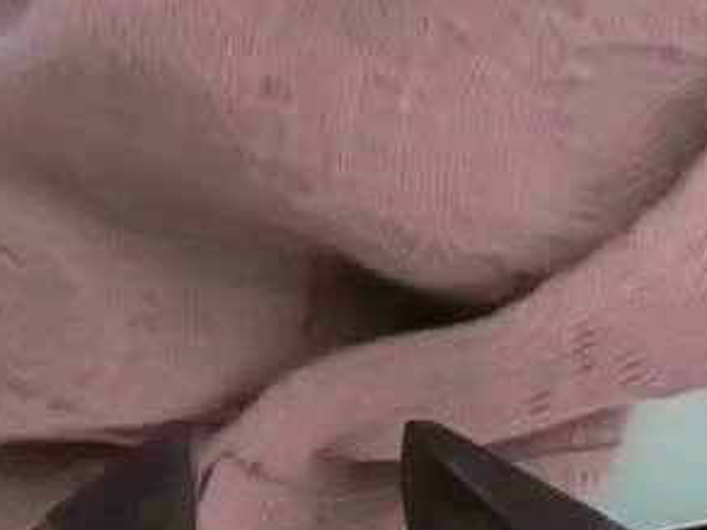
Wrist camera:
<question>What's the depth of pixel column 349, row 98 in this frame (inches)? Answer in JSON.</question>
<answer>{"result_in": 5}</answer>
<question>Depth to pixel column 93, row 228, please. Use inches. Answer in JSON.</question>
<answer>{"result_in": 6}</answer>
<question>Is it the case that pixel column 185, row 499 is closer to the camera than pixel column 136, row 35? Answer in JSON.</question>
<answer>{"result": true}</answer>
